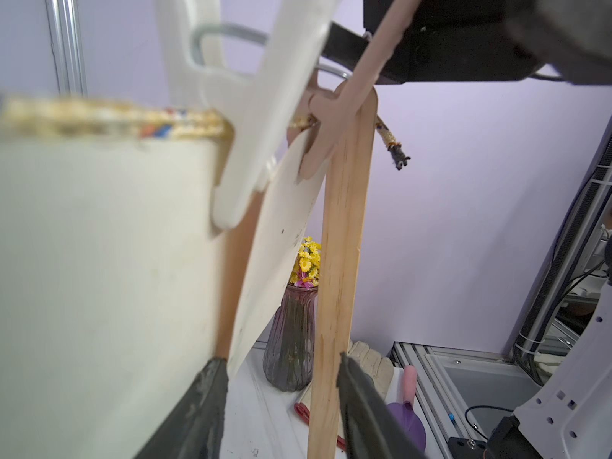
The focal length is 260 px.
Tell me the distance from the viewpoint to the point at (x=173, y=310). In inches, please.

2.6 inches.

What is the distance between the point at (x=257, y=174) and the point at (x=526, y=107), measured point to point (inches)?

25.5 inches.

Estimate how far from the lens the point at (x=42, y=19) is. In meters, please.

0.396 meters.

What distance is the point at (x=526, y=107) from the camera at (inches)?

20.1 inches.

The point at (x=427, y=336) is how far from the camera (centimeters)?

67.0 centimeters.

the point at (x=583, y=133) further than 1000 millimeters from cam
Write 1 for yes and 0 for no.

0

